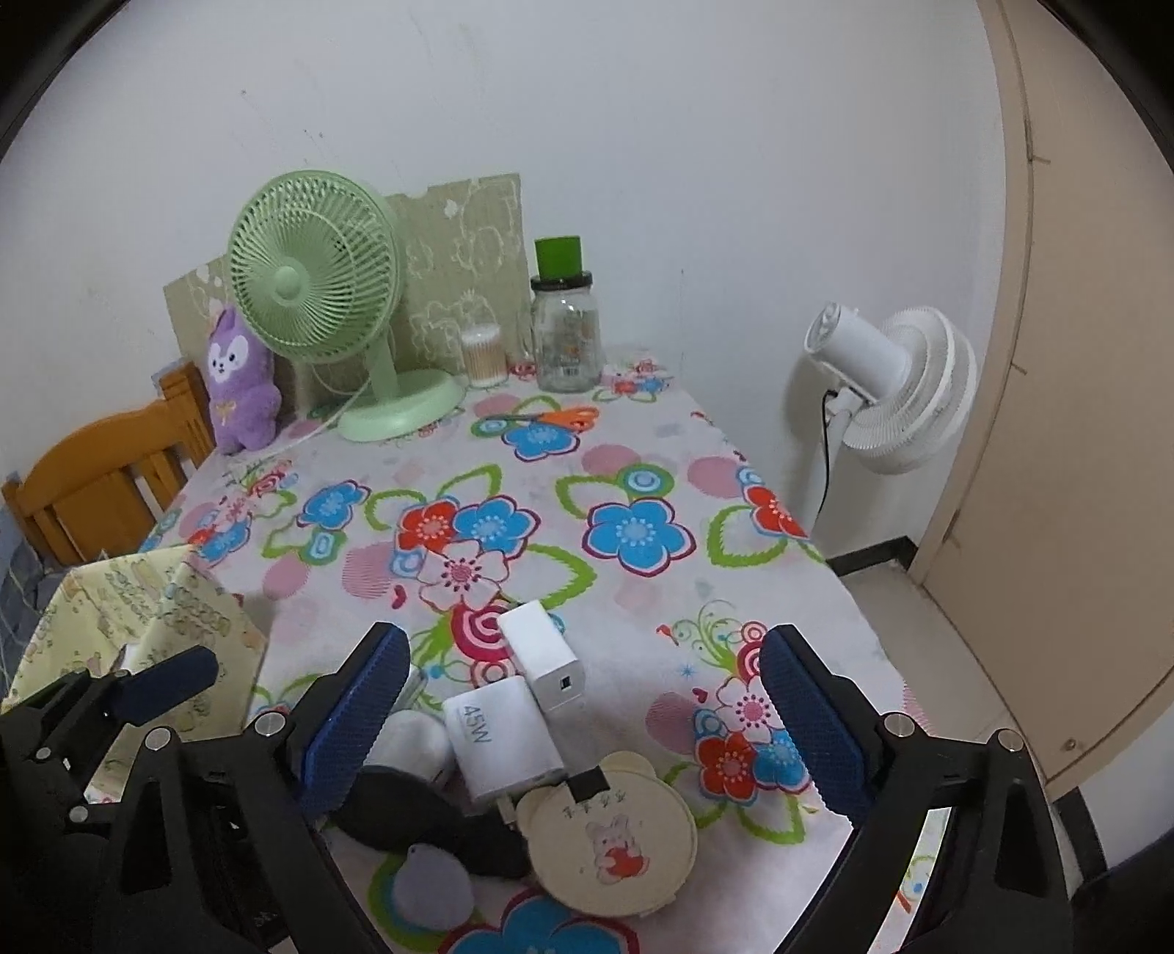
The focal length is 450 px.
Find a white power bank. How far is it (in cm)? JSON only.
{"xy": [552, 671], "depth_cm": 20.4}
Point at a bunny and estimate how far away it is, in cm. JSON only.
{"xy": [242, 392], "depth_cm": 47.3}
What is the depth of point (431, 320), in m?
0.584
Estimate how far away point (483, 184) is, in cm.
48.3
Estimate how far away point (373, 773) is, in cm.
15.1
